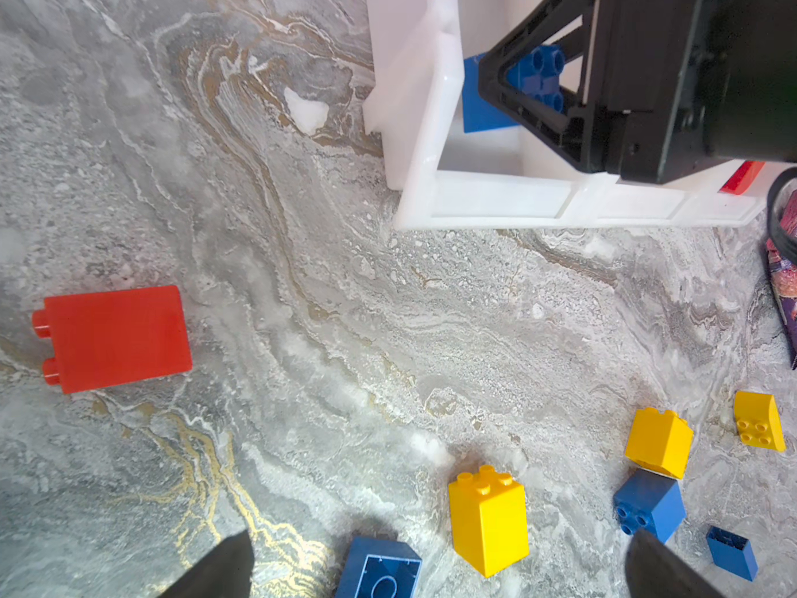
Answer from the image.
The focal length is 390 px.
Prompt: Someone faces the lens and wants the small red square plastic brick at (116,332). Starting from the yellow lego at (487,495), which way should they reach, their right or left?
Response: Right

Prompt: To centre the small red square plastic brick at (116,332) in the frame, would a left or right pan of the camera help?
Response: Left

